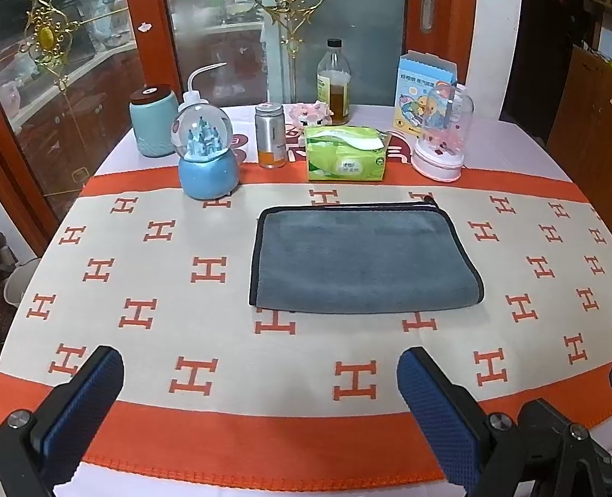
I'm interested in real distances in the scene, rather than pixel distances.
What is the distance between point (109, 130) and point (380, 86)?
837mm

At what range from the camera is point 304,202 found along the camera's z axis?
1.701 ft

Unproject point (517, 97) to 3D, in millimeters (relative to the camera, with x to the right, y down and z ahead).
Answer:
(1863, -1274, 2167)

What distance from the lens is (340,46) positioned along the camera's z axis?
0.59 meters

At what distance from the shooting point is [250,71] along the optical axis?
2.538 ft

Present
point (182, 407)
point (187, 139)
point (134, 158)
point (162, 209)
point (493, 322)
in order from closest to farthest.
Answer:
point (182, 407) < point (493, 322) < point (187, 139) < point (162, 209) < point (134, 158)

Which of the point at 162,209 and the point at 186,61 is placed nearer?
the point at 162,209

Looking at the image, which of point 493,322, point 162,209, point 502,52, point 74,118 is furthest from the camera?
point 74,118

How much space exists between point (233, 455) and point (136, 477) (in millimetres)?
104

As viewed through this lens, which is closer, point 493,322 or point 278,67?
point 493,322

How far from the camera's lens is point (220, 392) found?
30.9cm

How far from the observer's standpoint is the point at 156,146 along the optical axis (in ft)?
1.97

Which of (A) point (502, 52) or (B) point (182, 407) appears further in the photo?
(A) point (502, 52)

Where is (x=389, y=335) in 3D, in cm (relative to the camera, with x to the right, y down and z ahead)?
(9.9, 9.9, 36.5)

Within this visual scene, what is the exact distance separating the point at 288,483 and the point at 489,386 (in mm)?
246

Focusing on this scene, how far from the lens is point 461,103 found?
0.48 meters

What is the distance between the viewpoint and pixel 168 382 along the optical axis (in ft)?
1.02

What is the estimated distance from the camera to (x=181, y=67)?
733 mm

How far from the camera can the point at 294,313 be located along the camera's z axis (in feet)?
1.25

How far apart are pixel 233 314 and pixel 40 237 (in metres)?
1.27

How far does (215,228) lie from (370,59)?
64.5cm

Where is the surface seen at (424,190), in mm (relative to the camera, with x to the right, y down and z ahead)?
(214, -102, 555)

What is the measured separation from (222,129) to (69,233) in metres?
0.32
